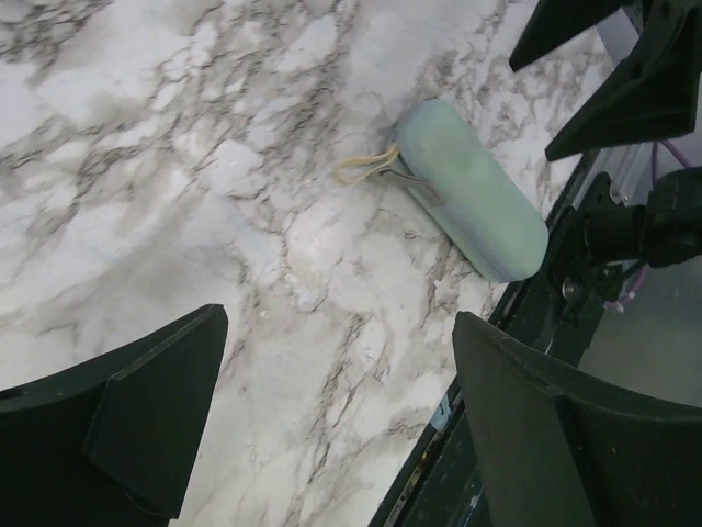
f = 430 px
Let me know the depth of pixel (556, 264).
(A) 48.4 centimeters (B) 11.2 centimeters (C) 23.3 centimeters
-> (A)
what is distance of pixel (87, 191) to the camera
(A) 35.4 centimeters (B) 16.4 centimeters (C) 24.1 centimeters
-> (C)
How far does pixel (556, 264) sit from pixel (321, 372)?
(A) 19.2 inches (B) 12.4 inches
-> (B)
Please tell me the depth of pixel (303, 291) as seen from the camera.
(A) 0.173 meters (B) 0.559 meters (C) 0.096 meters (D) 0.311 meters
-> (D)
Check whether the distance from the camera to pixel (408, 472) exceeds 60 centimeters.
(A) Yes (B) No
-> (B)
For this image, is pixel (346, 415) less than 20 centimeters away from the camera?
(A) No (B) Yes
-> (A)
